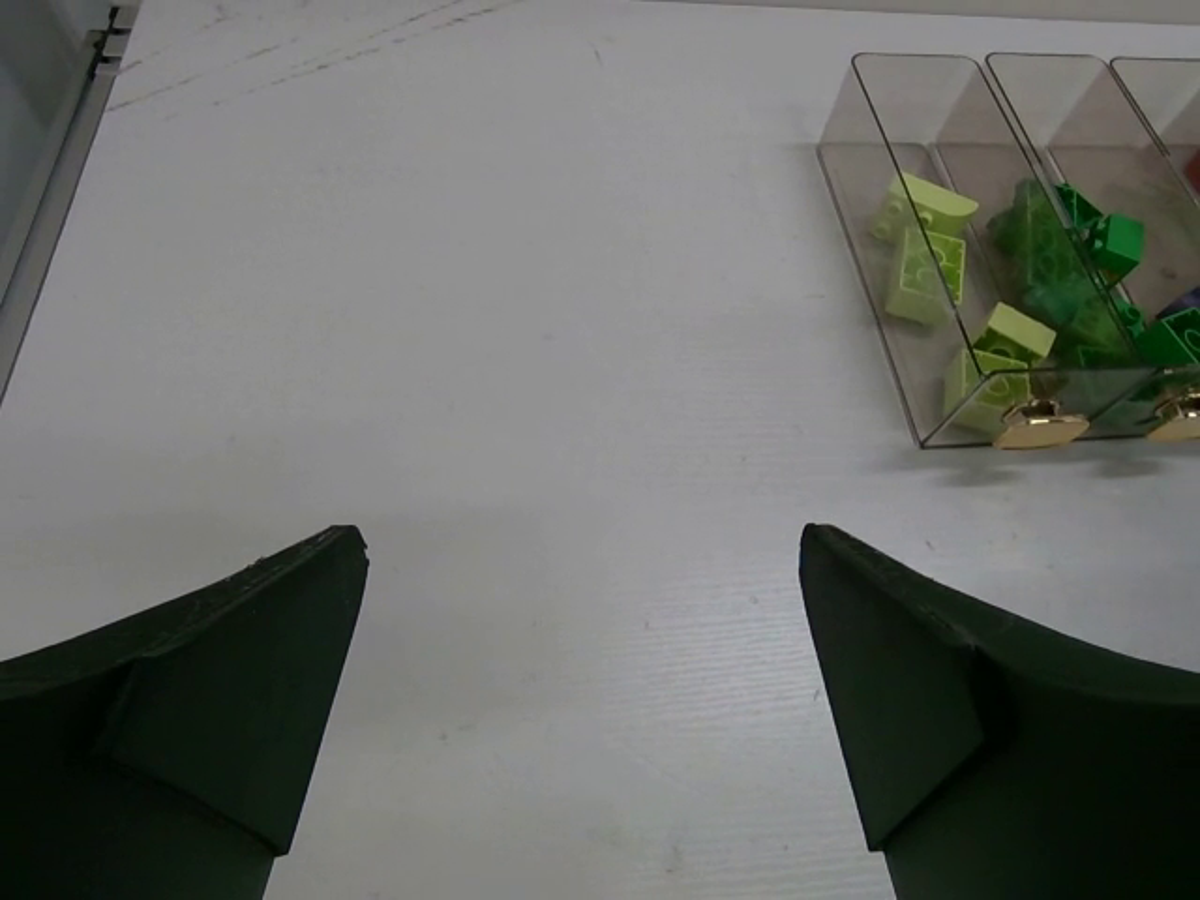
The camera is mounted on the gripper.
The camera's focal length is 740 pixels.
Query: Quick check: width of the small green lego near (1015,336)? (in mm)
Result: Best guess: 22 mm.
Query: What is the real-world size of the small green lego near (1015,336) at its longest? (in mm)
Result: It's 33 mm long.
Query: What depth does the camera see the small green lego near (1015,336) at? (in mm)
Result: Roughly 360 mm.
